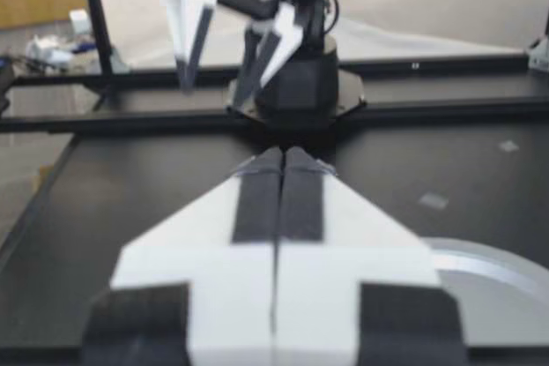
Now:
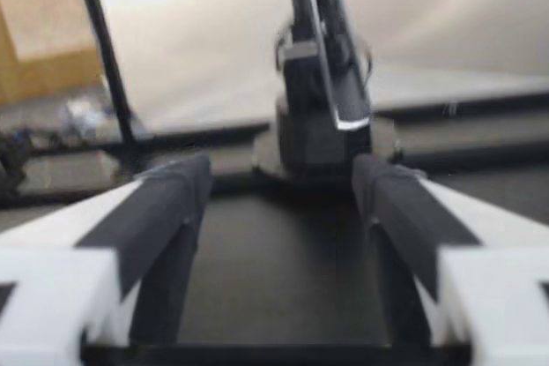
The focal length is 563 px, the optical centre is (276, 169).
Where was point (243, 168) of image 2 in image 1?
[216, 108]
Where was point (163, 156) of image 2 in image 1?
[140, 92]
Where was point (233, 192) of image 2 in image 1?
[207, 130]
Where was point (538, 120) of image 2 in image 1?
[488, 83]
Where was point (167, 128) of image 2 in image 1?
[145, 66]
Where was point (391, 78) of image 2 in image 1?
[360, 34]
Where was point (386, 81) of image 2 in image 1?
[354, 36]
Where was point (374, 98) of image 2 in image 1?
[343, 51]
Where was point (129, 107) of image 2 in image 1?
[110, 42]
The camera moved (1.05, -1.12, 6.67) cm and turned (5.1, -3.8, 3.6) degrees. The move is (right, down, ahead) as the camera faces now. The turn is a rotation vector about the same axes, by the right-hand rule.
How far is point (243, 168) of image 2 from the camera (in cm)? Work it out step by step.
Same point in image 1: (216, 108)
Lens distortion: small
Without the rotation = (216, 108) rotated by (-5.1, 3.8, -3.6) degrees = (252, 161)
Parallax in x = 252 − 243 = 9 px, too small to triangulate
Depth ≈ 78.6 cm
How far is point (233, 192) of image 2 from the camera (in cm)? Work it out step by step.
Same point in image 1: (207, 130)
Lens distortion: small
Without the rotation = (207, 130) rotated by (-5.1, 3.8, -3.6) degrees = (244, 183)
Parallax in x = 244 − 233 = 11 px
Pixels from centre = 244 − 276 = -32 px
Depth = (focal length × move right − pixels from centre × move ahead) ÷ parallax = (563 × 1.05 − (-32) × 6.67) ÷ 11 = (591.15 − (-213.44)) ÷ 11 = 804.59 ÷ 11 = 73.1 cm
